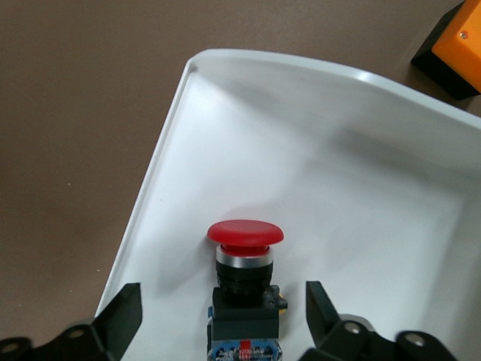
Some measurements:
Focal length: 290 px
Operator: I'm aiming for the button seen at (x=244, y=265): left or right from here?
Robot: Right
